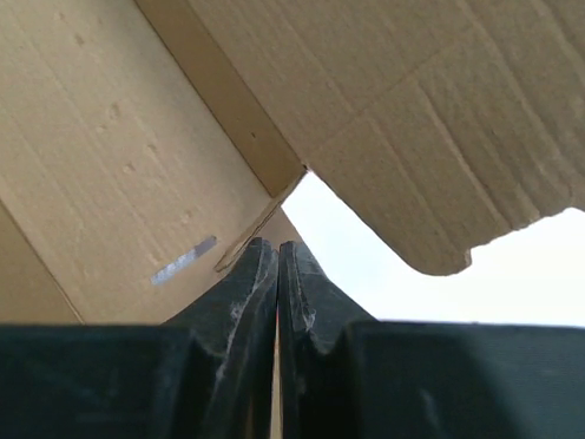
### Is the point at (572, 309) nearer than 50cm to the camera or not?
yes

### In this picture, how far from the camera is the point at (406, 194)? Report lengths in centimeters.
12cm

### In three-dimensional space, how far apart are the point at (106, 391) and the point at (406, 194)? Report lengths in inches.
4in

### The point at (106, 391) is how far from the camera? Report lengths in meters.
0.03m

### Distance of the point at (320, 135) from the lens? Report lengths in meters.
0.13m

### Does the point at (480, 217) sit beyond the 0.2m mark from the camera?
no

